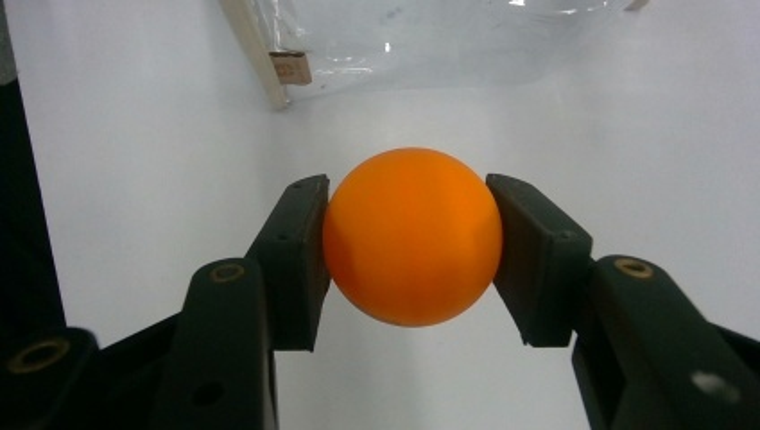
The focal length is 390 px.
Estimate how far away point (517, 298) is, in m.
0.088
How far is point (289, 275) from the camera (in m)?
0.077
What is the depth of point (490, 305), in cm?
23.8
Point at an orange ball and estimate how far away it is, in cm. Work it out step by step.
Pixel: (413, 221)
Endpoints: (412, 149), (412, 325)
Size in the image = 325 − 149 = 176 px
Physical size ≈ 4.2 cm
Depth = focal length × physical size ÷ size in the image = 390 × 4.2 ÷ 176 = 9.3 cm
